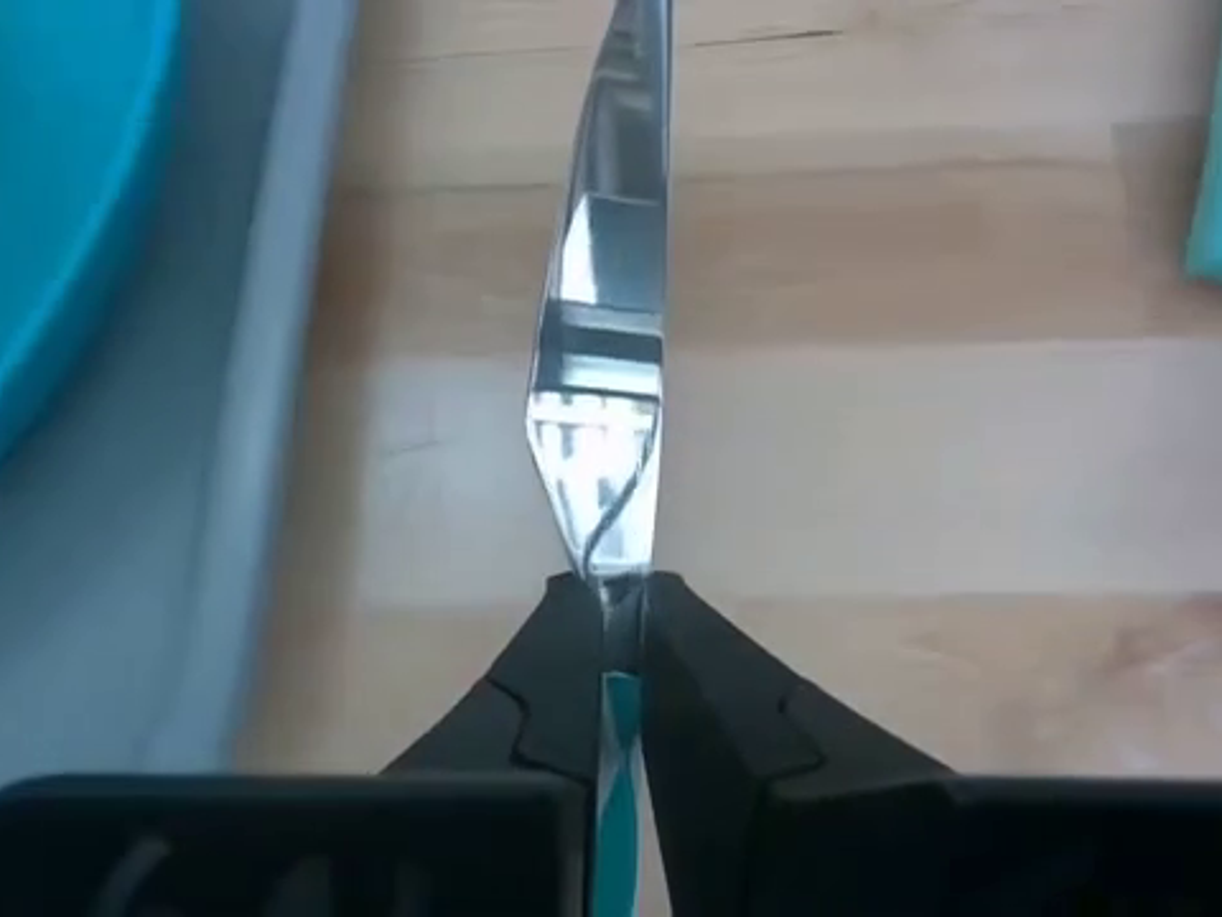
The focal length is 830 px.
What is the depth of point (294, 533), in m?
0.142
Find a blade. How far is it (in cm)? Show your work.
Pixel: (596, 357)
Edges: (541, 330), (663, 335)
Size in pixels = sqrt((663 - 541)^2 + (335 - 330)^2) = 122 px
True size ≈ 1.6 cm
Depth = focal length * true size / size in pixels = 830 * 1.6 / 122 = 10.9 cm
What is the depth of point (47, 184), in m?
0.154
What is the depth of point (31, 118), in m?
0.158
